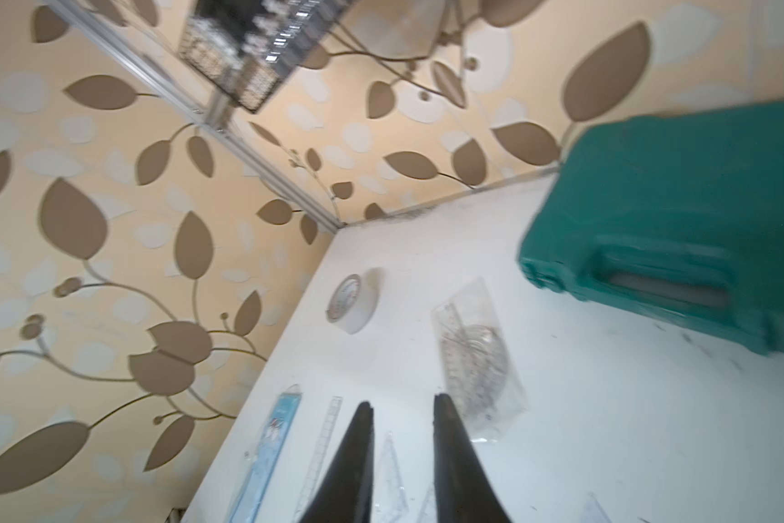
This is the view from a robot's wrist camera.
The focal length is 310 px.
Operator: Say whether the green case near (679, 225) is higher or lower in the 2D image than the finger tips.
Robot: higher
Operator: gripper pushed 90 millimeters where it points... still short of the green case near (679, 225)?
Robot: yes
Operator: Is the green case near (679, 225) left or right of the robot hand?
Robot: right
